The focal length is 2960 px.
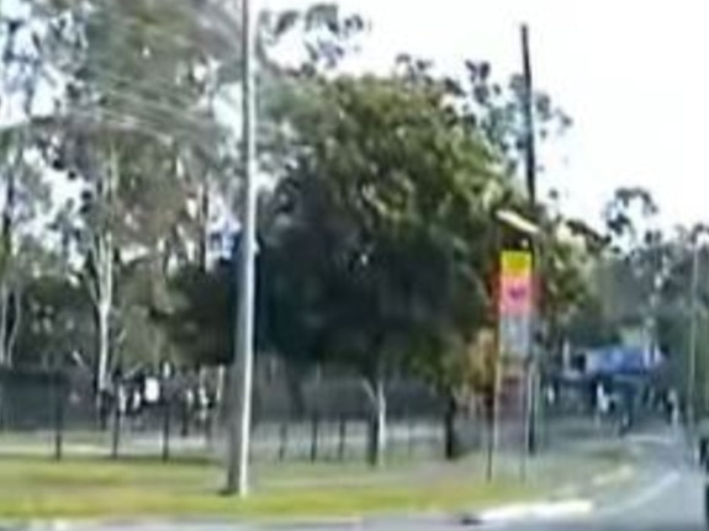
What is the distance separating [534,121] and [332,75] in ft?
19.7

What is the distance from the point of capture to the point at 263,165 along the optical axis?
210ft

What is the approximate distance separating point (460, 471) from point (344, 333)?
178 inches

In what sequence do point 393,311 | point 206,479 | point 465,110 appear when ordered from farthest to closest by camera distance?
point 465,110, point 393,311, point 206,479

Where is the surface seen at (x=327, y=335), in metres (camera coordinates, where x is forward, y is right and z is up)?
(59.11, -0.54, -1.40)

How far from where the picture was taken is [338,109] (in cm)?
6143

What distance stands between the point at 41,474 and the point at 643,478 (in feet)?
56.0

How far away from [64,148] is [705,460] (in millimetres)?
44120

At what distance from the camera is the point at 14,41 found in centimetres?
7639

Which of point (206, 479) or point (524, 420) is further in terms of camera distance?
point (524, 420)

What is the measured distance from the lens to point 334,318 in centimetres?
5890

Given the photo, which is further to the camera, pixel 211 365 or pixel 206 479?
pixel 211 365

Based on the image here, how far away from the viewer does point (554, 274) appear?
6498cm

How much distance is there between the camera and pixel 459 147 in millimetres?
59955

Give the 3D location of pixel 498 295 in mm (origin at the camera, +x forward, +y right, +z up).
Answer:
(54551, 2655, -545)

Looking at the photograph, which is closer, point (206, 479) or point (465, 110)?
point (206, 479)

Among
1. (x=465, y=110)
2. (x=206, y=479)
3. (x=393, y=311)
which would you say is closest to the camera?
(x=206, y=479)

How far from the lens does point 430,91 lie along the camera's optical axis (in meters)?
63.5

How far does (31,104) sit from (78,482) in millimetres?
37449

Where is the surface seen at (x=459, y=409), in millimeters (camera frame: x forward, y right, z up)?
(67838, 2401, -3305)

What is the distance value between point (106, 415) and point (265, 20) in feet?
37.4

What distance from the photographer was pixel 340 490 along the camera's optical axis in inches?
1697

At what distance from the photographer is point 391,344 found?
58705 millimetres
